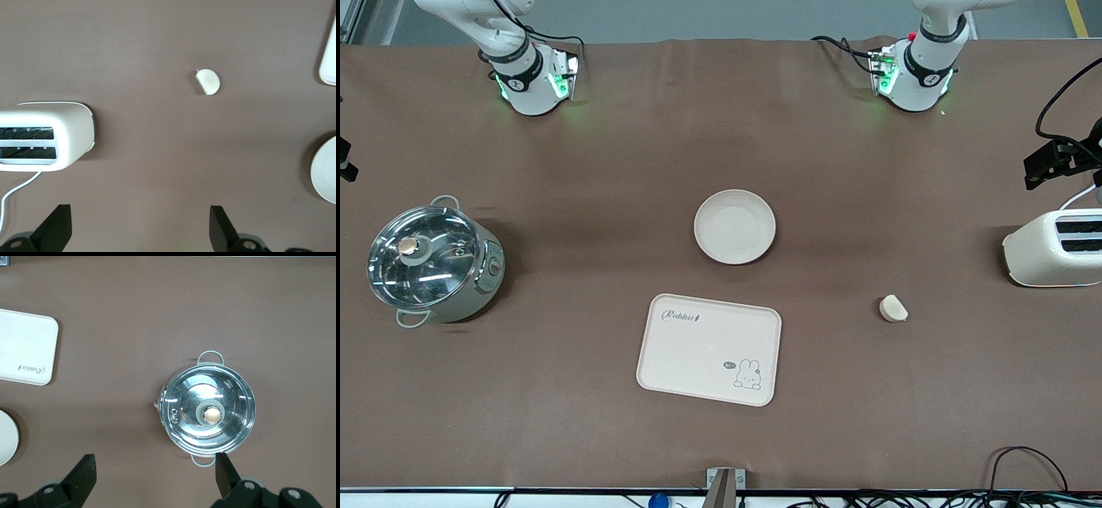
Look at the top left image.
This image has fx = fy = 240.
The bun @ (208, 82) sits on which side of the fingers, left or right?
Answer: right
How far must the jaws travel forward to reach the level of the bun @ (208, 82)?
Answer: approx. 39.4 cm
